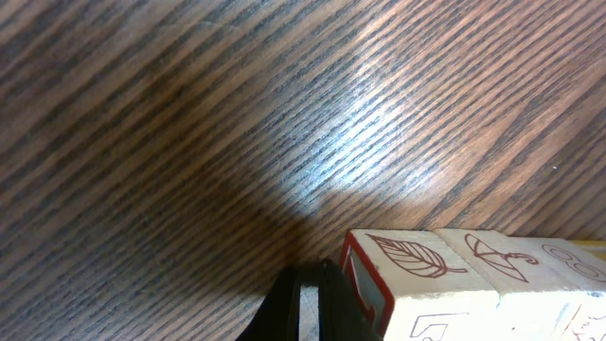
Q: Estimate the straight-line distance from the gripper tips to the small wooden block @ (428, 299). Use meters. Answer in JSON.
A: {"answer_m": 0.040}
